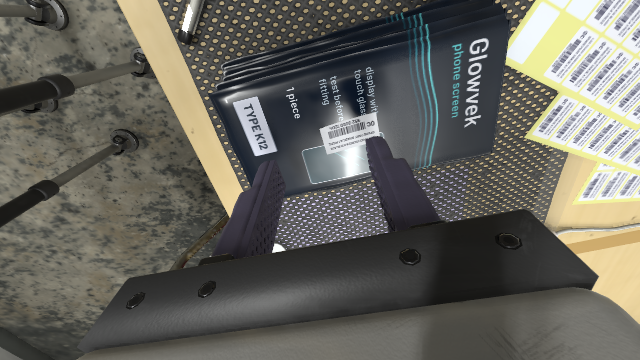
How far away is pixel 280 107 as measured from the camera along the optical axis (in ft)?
0.528

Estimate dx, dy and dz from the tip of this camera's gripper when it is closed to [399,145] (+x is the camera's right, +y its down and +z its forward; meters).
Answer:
(0.054, -0.014, 0.025)

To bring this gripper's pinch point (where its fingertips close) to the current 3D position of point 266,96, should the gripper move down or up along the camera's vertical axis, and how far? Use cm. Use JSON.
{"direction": "up", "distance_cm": 4.2}

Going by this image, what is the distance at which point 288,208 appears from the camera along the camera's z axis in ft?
0.892

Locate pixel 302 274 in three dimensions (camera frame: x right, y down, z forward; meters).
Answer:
(-0.004, 0.023, 0.061)

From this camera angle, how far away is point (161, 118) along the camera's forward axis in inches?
38.22

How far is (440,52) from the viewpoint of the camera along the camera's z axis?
14.7cm

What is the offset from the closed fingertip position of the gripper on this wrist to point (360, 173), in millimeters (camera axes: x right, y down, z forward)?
(28, 5, 37)

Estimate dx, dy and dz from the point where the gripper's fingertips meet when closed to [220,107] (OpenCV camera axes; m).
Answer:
(-0.065, -0.036, 0.008)

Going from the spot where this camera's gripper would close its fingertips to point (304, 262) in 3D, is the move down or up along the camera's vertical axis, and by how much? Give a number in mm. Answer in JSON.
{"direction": "down", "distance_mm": 31}

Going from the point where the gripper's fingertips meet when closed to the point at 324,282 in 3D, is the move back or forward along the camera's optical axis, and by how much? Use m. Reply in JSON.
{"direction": "back", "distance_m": 0.095}

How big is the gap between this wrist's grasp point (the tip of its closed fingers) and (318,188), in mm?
46

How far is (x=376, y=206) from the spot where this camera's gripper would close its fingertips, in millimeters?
141

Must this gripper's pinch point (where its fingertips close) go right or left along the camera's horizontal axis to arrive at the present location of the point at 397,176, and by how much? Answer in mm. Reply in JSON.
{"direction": "right", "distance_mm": 30}

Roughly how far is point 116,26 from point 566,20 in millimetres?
1102

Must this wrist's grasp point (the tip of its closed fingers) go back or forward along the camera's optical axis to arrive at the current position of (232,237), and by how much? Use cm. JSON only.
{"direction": "back", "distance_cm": 5.4}

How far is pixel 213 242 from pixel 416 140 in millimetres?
1353

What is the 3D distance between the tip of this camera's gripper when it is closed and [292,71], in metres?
0.059

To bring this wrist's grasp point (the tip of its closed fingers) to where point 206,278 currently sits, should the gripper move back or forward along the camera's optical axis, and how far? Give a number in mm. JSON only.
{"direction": "back", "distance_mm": 85}

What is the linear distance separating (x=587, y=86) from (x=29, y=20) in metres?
1.238
